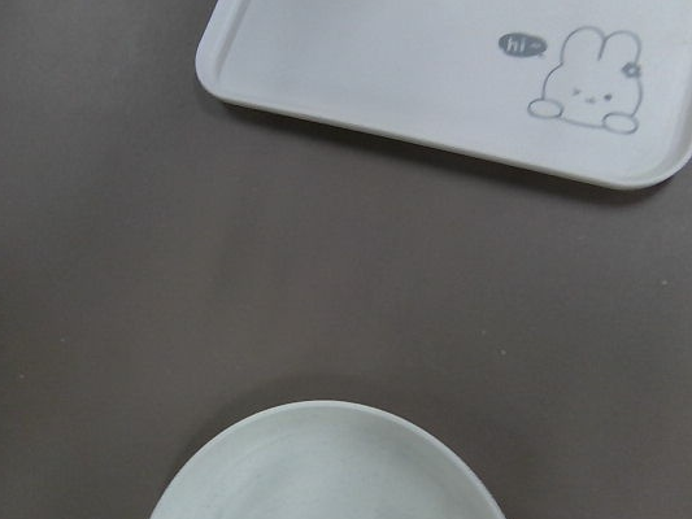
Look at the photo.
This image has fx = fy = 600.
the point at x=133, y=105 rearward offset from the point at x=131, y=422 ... 6.4 cm
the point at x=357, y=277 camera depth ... 34.9 cm
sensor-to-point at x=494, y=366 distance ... 31.9 cm
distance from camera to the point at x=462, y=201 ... 34.7 cm
